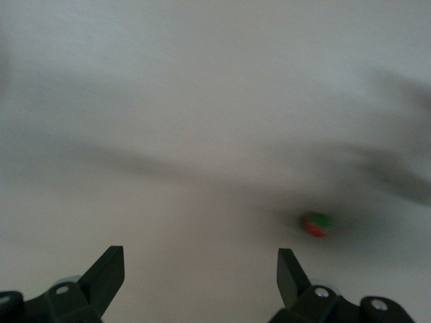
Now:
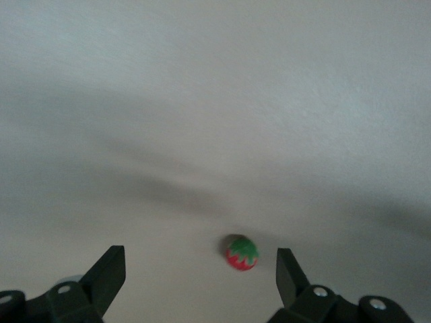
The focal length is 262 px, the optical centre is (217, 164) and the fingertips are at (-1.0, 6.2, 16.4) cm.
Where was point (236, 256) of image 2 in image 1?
[313, 226]
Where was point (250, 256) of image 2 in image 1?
[323, 225]
